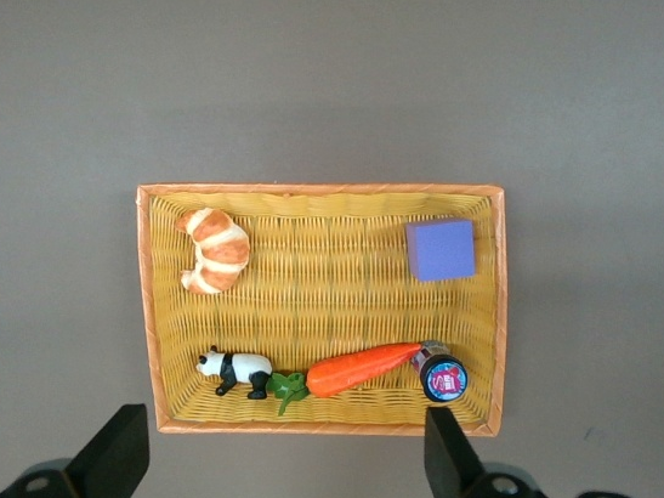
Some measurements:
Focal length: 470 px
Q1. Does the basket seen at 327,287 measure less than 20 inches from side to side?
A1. yes

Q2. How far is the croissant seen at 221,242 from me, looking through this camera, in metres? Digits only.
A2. 0.522

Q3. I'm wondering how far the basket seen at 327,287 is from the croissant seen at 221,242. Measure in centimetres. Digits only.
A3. 14.0

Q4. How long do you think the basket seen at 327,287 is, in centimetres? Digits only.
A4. 39.7

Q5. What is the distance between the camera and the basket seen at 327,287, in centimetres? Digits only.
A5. 57.4

